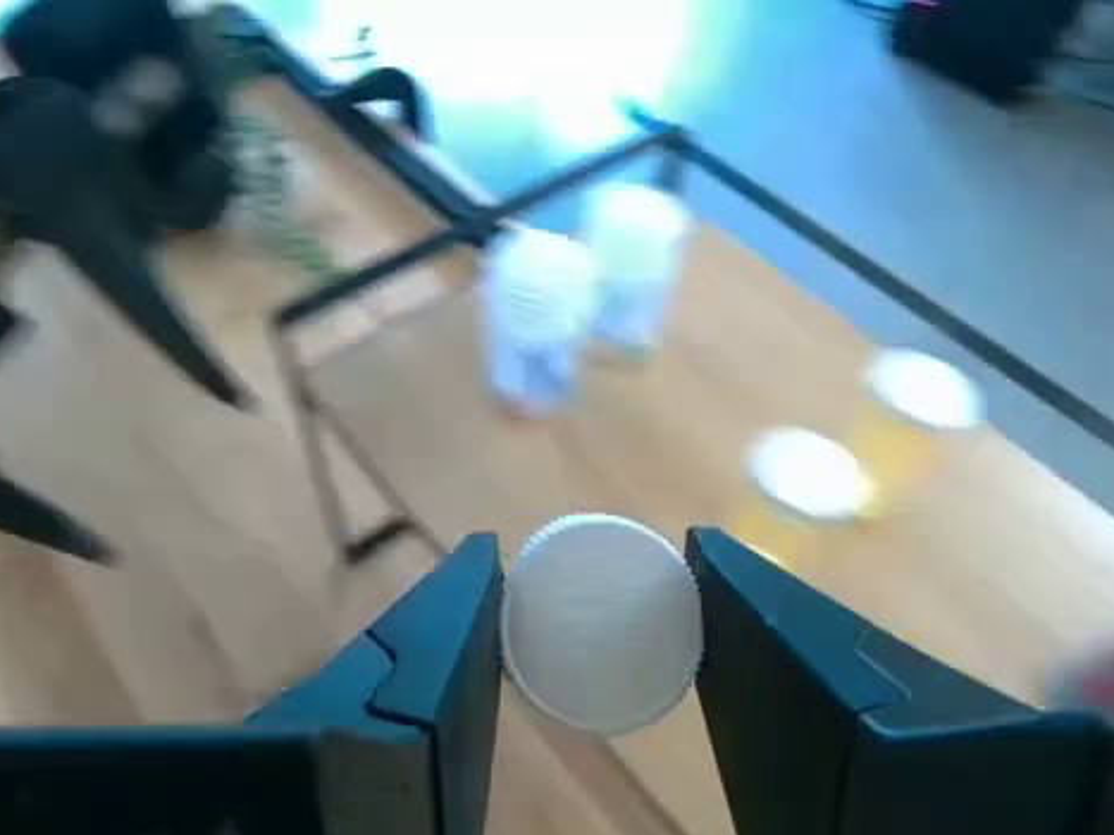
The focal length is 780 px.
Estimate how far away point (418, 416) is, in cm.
28.3
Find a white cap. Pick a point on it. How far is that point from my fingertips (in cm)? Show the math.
Where the fingertips would meet: pixel (600, 562), depth ~ 10.9 cm
White cap: pixel (602, 604), depth ~ 9.6 cm
Ahead = object depth - fingertip depth = 9.6 - 10.9 = -1.3 cm
Right of the fingertips ~ -0.1 cm
Down from the fingertips ~ 0.3 cm
Straight-line distance = sqrt(ahead**2 + right**2 + down**2) = sqrt((-1.3)**2 + (-0.1)**2 + 0.3**2) = 1.3 cm
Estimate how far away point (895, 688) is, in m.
0.063
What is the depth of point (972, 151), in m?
2.208
